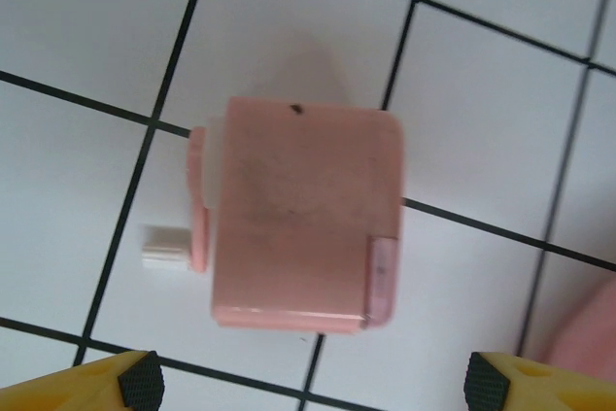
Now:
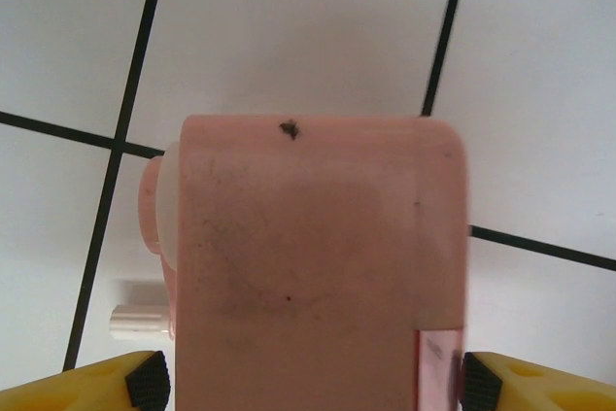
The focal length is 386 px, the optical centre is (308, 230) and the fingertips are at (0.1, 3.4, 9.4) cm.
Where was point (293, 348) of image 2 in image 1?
[291, 241]
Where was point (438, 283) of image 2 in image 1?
[383, 207]
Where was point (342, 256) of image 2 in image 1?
[326, 188]
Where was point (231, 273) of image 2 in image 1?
[256, 193]
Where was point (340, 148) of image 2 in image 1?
[327, 122]
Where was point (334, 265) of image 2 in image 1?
[321, 193]
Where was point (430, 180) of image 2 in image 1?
[381, 145]
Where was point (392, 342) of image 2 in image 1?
[353, 242]
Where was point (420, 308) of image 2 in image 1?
[372, 222]
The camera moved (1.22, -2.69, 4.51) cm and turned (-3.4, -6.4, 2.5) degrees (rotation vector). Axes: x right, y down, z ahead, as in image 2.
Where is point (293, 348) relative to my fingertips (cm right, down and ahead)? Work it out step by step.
Same point in image 1: (291, 241)
Lens distortion: small
Without the rotation = (291, 241) rotated by (3.4, 6.4, -2.5) degrees = (334, 218)
Shift in y = 218 - 348 = -130 px
Pixels from centre = 218 - 230 = -12 px
Depth = (focal length * move down - pixels from centre * move ahead) / shift = (386 * (-2.69) - (-12) * 4.51) / (-130) = (-1038.34 - (-54.12)) / (-130) = -984.22 / (-130) = 7.6 cm
Right of the camera = (x - centre x) * depth / focal length = (293 - 308) * 7.6 / 386 = -0.3 cm
Down from the camera = (y - centre y) * depth / focal length = (348 - 230) * 7.6 / 386 = 2.3 cm
From the fingertips = (right, down, depth) - fingertips = (-0.3, 2.3, 7.6) - (0.1, 3.4, 9.4) = (-0.4, -1.1, -1.8) cm
Would closing now pinch that exact spot? maybe
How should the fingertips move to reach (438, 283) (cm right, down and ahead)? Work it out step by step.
Same point in image 1: (383, 207)
Lens distortion: small
Without the rotation = (383, 207) rotated by (3.4, 6.4, -2.5) degrees = (428, 179)
Shift in y = 179 - 283 = -104 px
Pixels from centre = 179 - 230 = -51 px
Depth = (focal length * move down - pixels from centre * move ahead) / shift = (386 * (-2.69) - (-51) * 4.51) / (-104) = (-1038.34 - (-230.01)) / (-104) = -808.33 / (-104) = 7.8 cm
Right of the camera = (x - centre x) * depth / focal length = (438 - 308) * 7.8 / 386 = 2.6 cm
Down from the camera = (y - centre y) * depth / focal length = (283 - 230) * 7.8 / 386 = 1.1 cm
From the fingertips = (right, down, depth) - fingertips = (2.6, 1.1, 7.8) - (0.1, 3.4, 9.4) = (2.5, -2.3, -1.6) cm
Would closing now pinch that exact spot? no
